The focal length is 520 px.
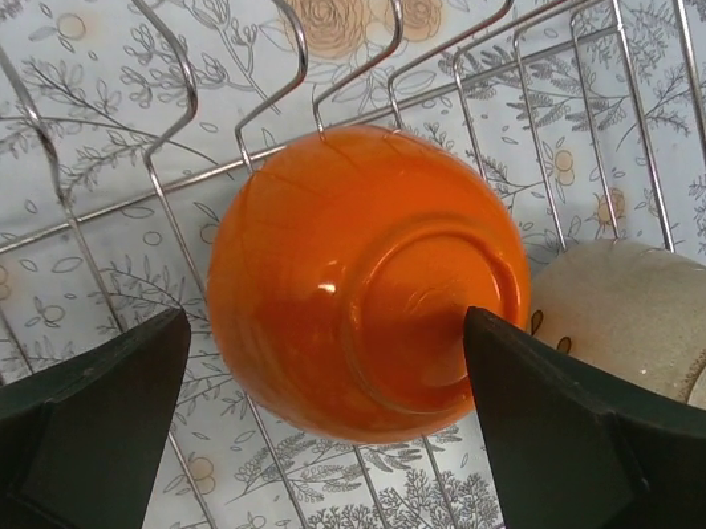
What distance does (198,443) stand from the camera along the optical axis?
0.211 metres

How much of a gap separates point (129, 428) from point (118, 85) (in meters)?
0.136

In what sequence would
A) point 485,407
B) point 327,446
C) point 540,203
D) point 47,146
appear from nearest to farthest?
point 485,407
point 47,146
point 327,446
point 540,203

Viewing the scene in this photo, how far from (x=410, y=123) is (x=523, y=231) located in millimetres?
78

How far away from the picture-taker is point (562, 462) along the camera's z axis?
88mm

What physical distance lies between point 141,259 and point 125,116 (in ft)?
0.177

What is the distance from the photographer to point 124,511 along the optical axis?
0.335ft

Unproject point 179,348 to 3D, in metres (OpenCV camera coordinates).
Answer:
(-0.047, 0.023, 0.139)

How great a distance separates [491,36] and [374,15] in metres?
0.057

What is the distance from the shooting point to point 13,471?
0.067 metres

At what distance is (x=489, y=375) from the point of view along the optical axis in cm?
12.7

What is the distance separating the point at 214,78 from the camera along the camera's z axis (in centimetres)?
19.9

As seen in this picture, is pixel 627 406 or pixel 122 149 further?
pixel 122 149

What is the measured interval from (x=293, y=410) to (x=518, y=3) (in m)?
0.210

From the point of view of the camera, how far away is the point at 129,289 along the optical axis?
19.6 cm

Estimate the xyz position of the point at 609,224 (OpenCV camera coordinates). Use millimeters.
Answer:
(132, -21, 274)

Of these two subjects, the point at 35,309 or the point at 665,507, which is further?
the point at 35,309

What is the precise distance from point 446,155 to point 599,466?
0.345 feet

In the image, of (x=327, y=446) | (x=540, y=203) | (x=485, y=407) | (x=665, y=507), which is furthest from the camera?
(x=540, y=203)

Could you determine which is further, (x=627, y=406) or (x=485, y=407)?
(x=485, y=407)

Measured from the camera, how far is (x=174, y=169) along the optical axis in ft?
0.646

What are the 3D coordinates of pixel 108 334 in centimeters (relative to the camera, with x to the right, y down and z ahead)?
(-9.4, 2.7, 19.5)

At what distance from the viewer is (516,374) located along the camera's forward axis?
0.356ft
